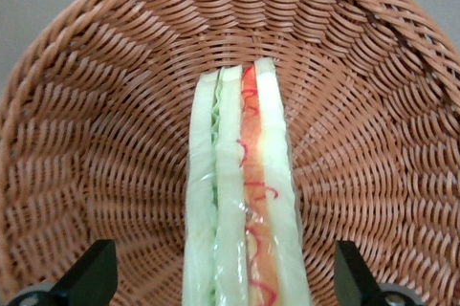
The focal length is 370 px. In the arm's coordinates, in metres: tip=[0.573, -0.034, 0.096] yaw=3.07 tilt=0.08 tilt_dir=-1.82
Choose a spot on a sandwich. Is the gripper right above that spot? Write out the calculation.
Sandwich: at (245, 229)
Going straight down, the gripper lands at: (228, 246)
Error right in the picture ~ 0.007 m
Error up in the picture ~ 0.011 m
Picture right, in the arm's axes = (cos(yaw), sin(yaw)) = (cos(3.07), sin(3.07)) = (-0.997, 0.072)
Picture up, in the arm's axes = (-sin(yaw), cos(yaw)) = (-0.072, -0.997)
Move = error right * picture right + error up * picture up = 0.007 * (-0.997, 0.072) + 0.011 * (-0.072, -0.997) = (-0.008, -0.010) m
Goal = tip + move = (0.573, -0.034) + (-0.008, -0.010) = (0.565, -0.044) m
Distance to move = sqrt((-0.008)**2 + (-0.010)**2) = 0.013 m
Lined up (within 0.02 m)? 0.013 < 0.02, so yes
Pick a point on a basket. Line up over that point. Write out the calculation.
Basket: at (397, 113)
Going straight down, the gripper lands at: (228, 246)
Error right in the picture ~ 0.105 m
Error up in the picture ~ 0.054 m
Picture right, in the arm's axes = (cos(yaw), sin(yaw)) = (cos(3.07), sin(3.07)) = (-0.997, 0.072)
Picture up, in the arm's axes = (-sin(yaw), cos(yaw)) = (-0.072, -0.997)
Move = error right * picture right + error up * picture up = 0.105 * (-0.997, 0.072) + 0.054 * (-0.072, -0.997) = (-0.109, -0.046) m
Goal = tip + move = (0.573, -0.034) + (-0.109, -0.046) = (0.464, -0.080) m
Distance to move = sqrt((-0.109)**2 + (-0.046)**2) = 0.118 m
Lined up before the move (within 0.02 m)? 0.118 >= 0.02, so no
